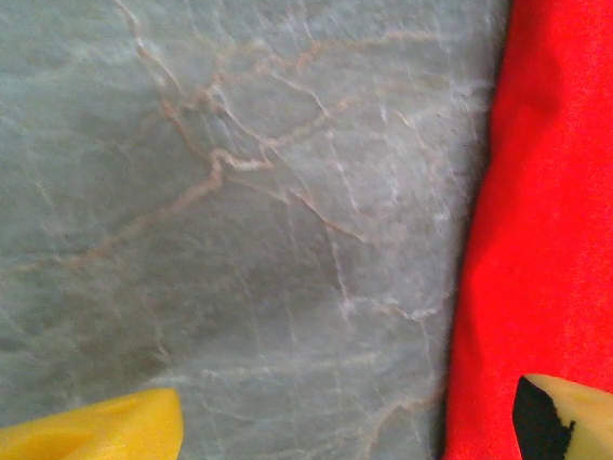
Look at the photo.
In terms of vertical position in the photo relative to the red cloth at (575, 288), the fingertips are further down.
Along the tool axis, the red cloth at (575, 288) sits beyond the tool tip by 59 mm.
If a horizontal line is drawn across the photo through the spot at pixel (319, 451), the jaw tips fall above it.
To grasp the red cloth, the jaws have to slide right.
